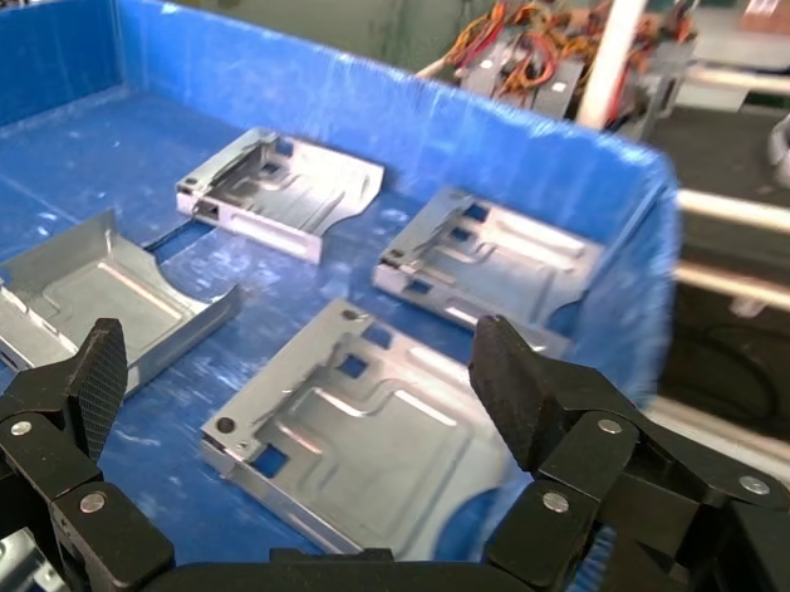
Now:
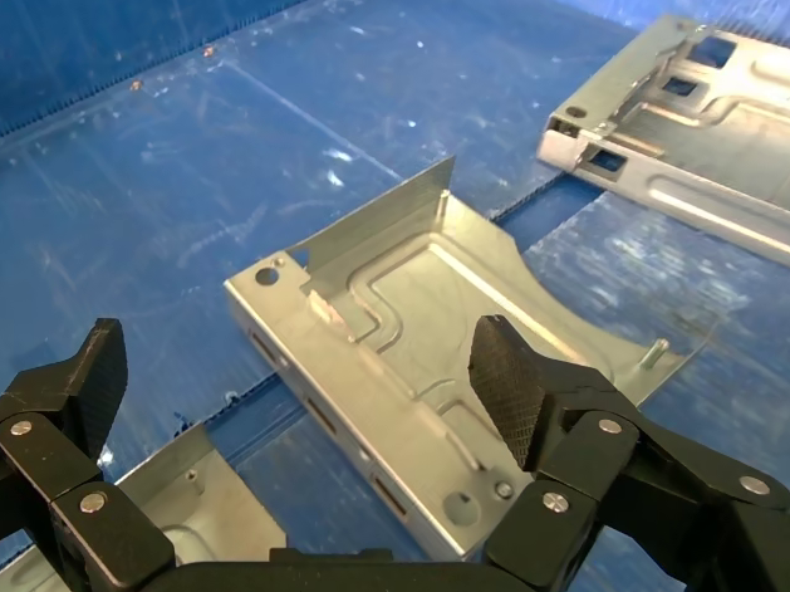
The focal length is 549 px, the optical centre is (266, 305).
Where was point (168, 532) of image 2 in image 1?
out of view
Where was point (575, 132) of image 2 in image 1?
[190, 192]
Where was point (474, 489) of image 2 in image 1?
hidden
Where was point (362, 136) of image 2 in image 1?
[65, 203]
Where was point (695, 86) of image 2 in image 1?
[277, 168]
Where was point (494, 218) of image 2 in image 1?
[146, 246]
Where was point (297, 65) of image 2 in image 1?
[25, 158]
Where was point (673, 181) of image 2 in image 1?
[242, 218]
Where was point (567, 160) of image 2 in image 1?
[188, 210]
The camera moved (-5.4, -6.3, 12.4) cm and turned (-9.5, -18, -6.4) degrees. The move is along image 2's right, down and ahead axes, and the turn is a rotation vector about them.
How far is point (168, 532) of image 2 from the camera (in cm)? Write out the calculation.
Match in image 1: out of view, so can't triangulate
Depth ≈ 16.1 cm
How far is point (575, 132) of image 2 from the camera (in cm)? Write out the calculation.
Match in image 1: (190, 192)
Lens distortion: small
Without the rotation = (190, 192) rotated by (9.5, 18, 6.4) degrees = (384, 92)
Disparity in x = 384 - 575 = -191 px
Pixels from centre = 384 - 266 = 118 px
Depth = (focal length · move right - pixels from centre · move ahead) / disparity = (549 · (-5.4) - 118 · 12.4) / (-191) = (-2964.6 - 1463.2) / (-191) = -4427.8 / (-191) = 23.2 cm
